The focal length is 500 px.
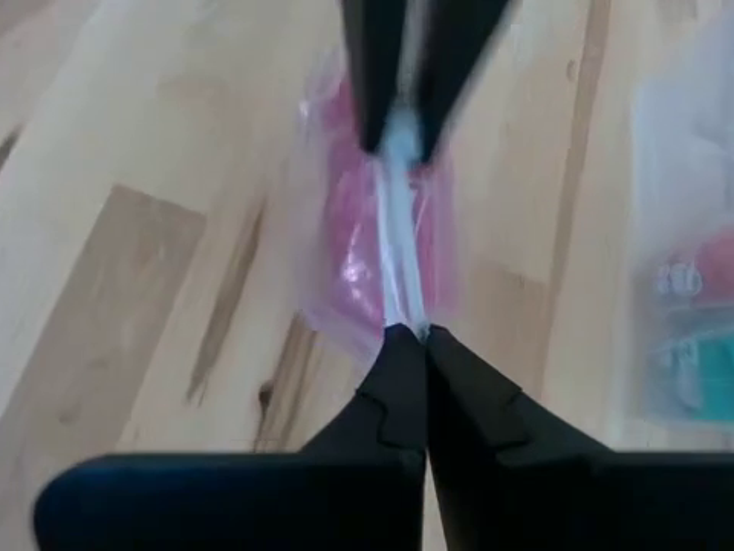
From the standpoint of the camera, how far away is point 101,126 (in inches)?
9.01

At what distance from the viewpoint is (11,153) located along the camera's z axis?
216 millimetres

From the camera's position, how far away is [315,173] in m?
0.249

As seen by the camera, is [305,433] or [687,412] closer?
[305,433]

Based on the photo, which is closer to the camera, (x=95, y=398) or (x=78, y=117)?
(x=95, y=398)

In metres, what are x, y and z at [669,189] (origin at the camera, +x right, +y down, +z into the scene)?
(0.188, -0.054, 0.304)

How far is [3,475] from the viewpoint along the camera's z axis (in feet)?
0.610

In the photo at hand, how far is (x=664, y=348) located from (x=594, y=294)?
44 mm

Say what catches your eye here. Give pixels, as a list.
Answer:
- pink-magenta soft fabric bandage (369, 215)

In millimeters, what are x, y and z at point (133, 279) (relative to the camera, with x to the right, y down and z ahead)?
(-101, 2, 215)

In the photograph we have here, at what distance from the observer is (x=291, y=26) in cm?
26.8

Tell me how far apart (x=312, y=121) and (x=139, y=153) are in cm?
8.4

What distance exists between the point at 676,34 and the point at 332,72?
25.6 centimetres

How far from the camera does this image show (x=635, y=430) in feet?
0.838

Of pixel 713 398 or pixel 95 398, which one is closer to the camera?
pixel 95 398

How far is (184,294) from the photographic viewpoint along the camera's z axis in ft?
0.717

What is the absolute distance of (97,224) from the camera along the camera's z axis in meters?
0.217

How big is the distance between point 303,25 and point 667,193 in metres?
0.239
